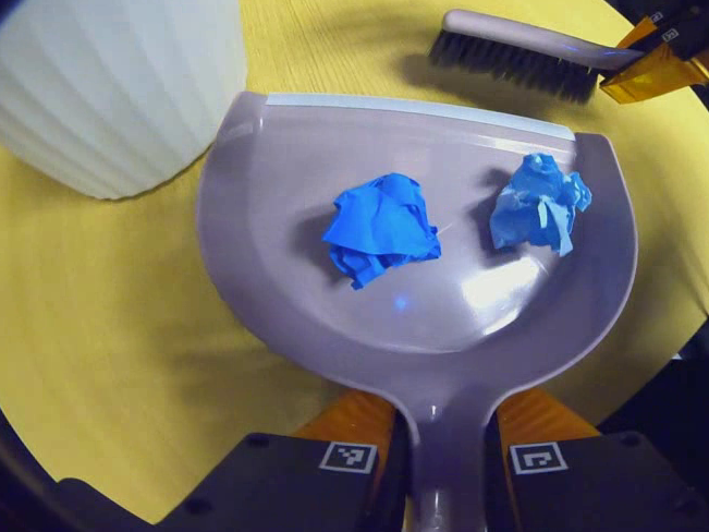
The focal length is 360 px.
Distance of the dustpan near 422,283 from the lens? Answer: The depth is 148 millimeters.
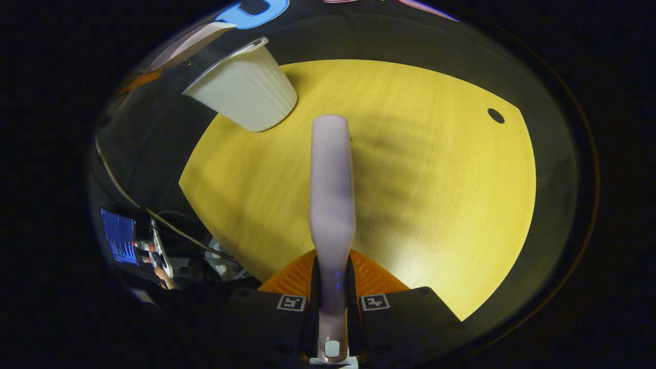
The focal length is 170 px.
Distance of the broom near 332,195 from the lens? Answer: The depth is 99 millimeters.
